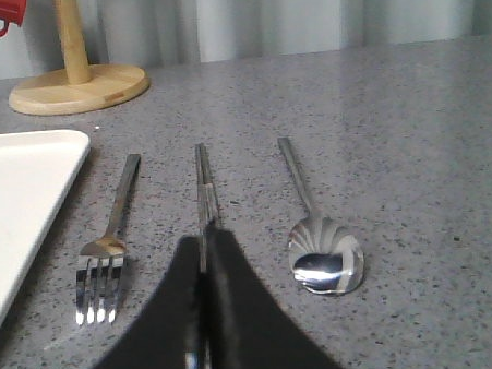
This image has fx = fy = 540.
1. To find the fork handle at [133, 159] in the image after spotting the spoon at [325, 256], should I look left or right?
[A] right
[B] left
[B] left
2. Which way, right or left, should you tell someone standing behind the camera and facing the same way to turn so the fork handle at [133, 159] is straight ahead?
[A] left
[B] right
[A] left
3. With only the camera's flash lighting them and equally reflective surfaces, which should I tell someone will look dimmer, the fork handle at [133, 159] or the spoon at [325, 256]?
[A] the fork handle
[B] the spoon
[A] the fork handle
